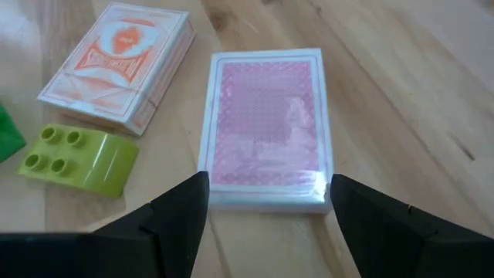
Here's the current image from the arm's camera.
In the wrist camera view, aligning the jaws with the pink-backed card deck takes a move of 0.001 metres to the left and 0.018 metres up.
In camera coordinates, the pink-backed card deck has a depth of 0.130 metres.
